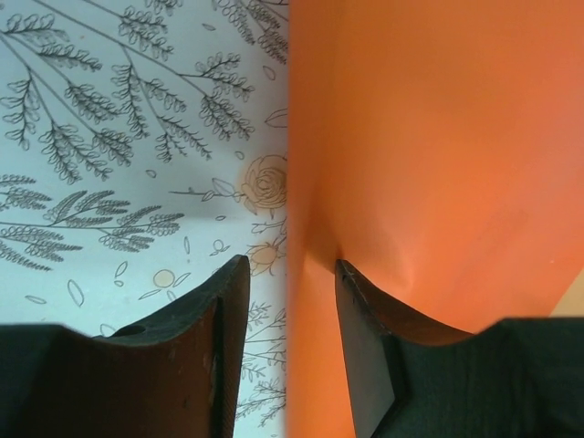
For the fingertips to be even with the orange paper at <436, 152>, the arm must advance two inches.
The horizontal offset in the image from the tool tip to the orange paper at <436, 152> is three inches to the right.
